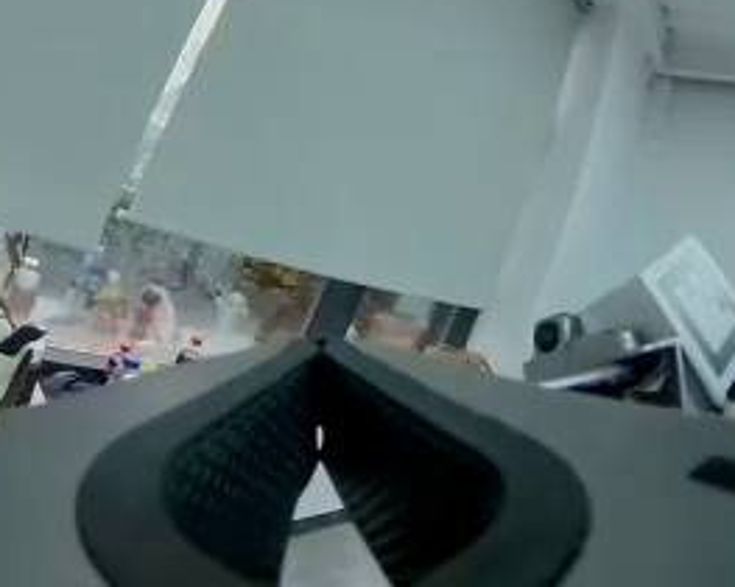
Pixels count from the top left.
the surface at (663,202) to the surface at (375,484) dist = 11.1 ft
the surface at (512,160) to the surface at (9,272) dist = 6.5 ft
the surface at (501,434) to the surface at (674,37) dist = 12.3 ft
